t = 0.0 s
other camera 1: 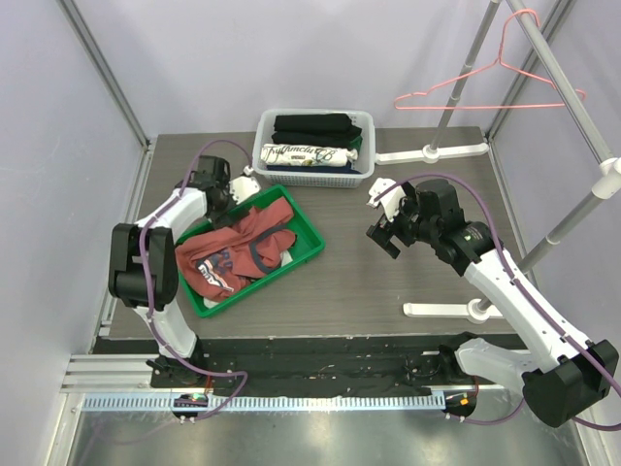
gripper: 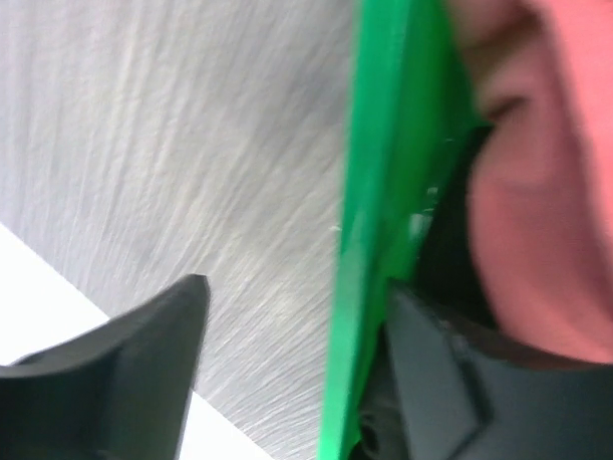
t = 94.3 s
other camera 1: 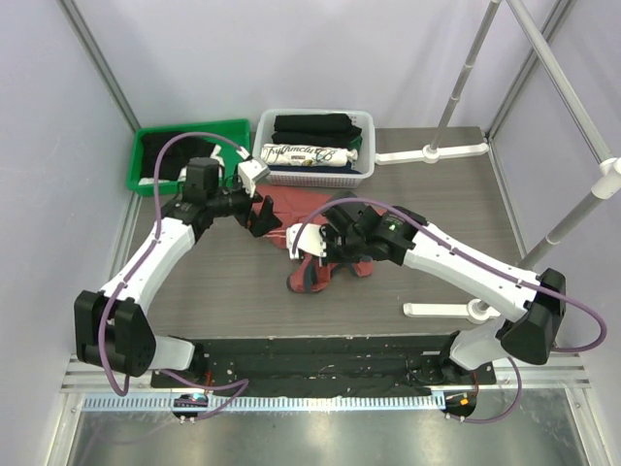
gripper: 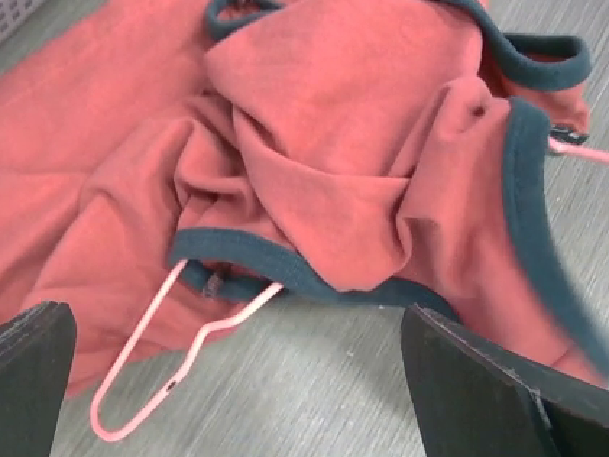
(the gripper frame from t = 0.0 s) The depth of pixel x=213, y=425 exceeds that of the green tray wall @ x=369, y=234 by 25.0 centimetres.
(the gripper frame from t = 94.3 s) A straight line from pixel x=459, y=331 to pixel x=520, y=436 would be 3.6 centimetres long.
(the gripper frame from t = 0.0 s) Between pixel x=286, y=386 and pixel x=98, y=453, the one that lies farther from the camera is pixel x=286, y=386.
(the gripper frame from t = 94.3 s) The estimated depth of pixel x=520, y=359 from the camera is 10.8 centimetres.
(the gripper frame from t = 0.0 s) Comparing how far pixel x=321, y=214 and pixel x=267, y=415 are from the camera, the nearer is pixel x=321, y=214.
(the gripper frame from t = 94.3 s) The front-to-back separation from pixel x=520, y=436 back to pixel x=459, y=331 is 3.5 centimetres.
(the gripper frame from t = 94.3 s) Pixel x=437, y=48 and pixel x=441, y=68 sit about 1.1 centimetres from each other.
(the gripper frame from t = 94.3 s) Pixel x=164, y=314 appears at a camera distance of 30.8 centimetres.
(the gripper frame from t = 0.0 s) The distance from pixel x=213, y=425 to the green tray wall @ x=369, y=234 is 32.9 centimetres.
